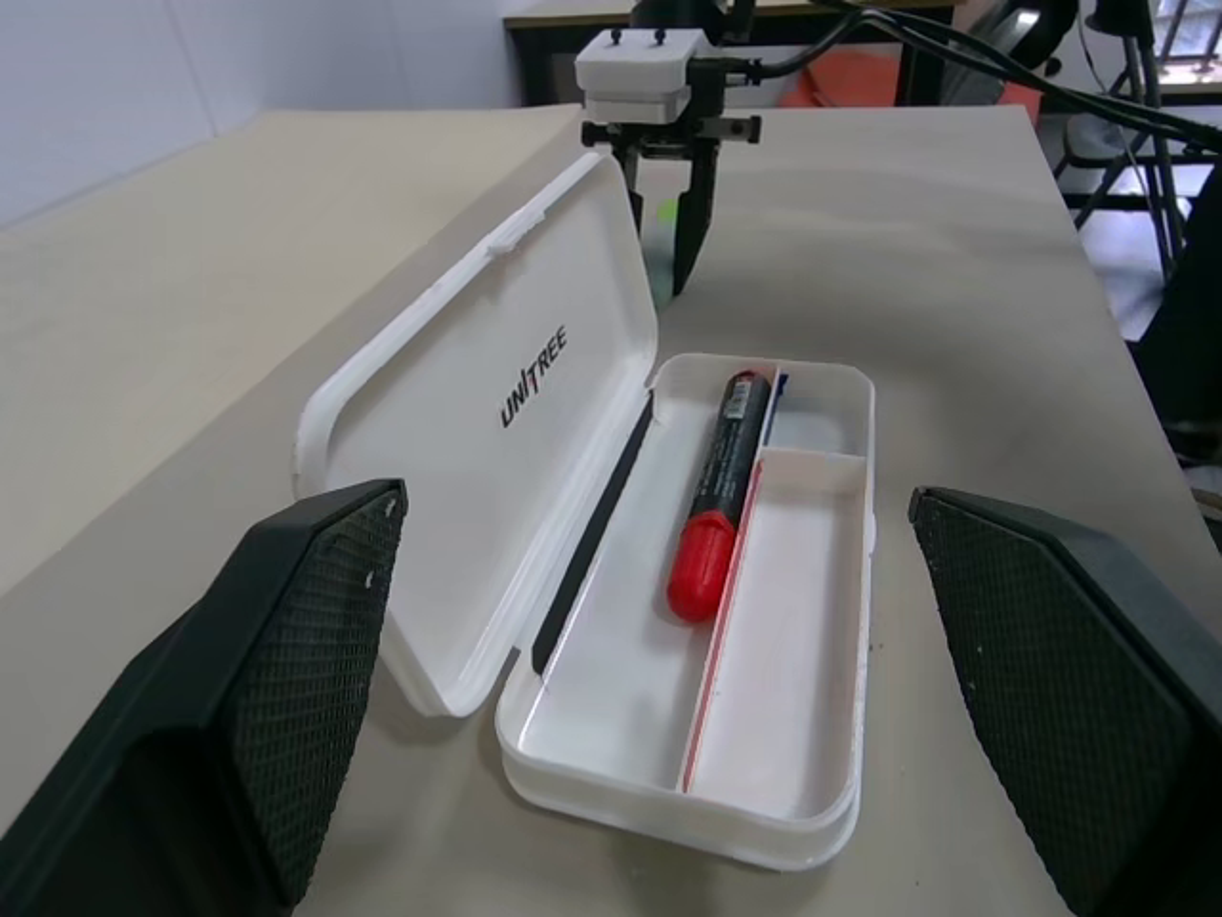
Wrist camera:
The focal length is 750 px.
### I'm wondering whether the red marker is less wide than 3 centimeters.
yes

